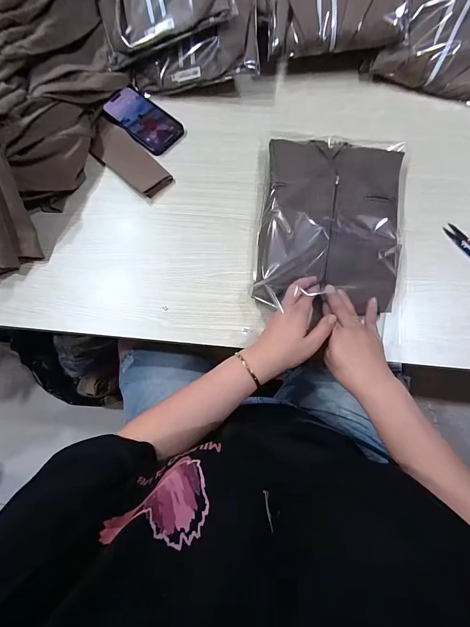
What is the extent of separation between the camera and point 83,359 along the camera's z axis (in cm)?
88.0

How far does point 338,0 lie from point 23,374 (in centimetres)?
148.6

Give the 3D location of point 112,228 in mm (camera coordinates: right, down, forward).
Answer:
(-222, -153, 556)

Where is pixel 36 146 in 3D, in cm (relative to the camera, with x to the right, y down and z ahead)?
(-31.8, -26.7, 49.2)

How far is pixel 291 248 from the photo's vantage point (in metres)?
0.474

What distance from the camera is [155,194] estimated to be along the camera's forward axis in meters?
0.564

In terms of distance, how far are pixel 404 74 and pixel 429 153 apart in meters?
0.164

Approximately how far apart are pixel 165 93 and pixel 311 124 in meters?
0.298

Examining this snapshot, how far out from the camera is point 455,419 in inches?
45.72

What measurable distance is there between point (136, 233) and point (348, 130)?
455 millimetres

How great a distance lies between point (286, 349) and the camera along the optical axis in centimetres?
41.7

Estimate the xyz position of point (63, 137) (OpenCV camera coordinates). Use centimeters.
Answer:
(-29.3, -30.0, 52.5)

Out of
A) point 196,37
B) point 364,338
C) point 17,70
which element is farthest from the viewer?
point 196,37

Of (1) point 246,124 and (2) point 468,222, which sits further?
(1) point 246,124

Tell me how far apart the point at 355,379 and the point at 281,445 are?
12.7 centimetres

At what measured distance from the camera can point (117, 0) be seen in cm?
56.1

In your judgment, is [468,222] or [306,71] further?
[306,71]

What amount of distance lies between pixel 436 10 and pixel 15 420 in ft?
5.491

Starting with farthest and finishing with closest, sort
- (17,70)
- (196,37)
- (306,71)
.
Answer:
(306,71) → (196,37) → (17,70)

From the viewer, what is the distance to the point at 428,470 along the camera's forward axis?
344 millimetres

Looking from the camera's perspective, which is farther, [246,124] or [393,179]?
[246,124]

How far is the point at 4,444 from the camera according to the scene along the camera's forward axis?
3.843ft

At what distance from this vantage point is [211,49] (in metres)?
0.566
